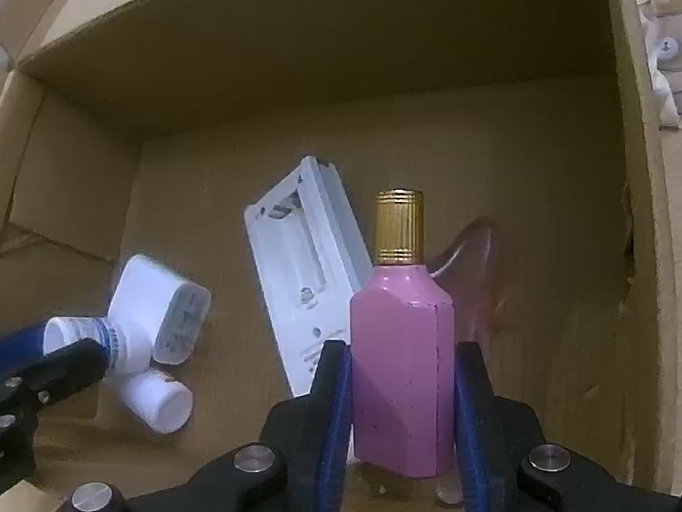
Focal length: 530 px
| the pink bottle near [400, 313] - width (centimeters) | 2 |
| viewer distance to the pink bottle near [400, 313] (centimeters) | 11 |
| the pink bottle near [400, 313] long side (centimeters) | 6 |
